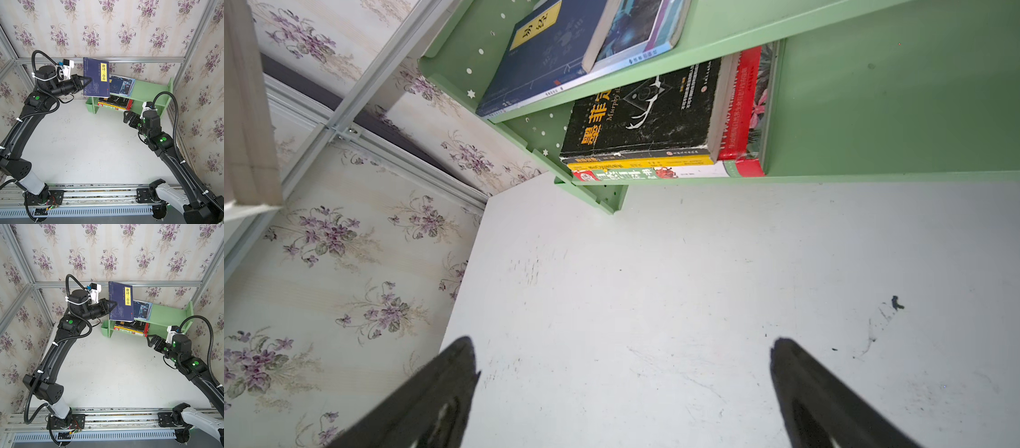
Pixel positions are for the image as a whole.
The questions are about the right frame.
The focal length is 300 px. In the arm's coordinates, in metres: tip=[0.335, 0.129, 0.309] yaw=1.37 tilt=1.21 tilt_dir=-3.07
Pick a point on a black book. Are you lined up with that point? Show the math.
Black book: at (640, 112)
Going straight down, the gripper lands at: (805, 402)
Error right in the image ~ -0.049 m
Error up in the image ~ 0.244 m
Image right, in the arm's axes = (cos(yaw), sin(yaw)) = (cos(1.37), sin(1.37)) = (0.199, 0.980)
Image up, in the arm's axes = (-sin(yaw), cos(yaw)) = (-0.980, 0.199)
Move = error right * image right + error up * image up = -0.049 * (0.199, 0.980) + 0.244 * (-0.980, 0.199) = (-0.249, 0.001) m
New position = tip + move = (0.335, 0.129) + (-0.249, 0.001) = (0.086, 0.130) m
Distance to move = sqrt((-0.249)**2 + 0.001**2) = 0.249 m
Lined up (within 0.02 m)? 0.249 >= 0.02, so no
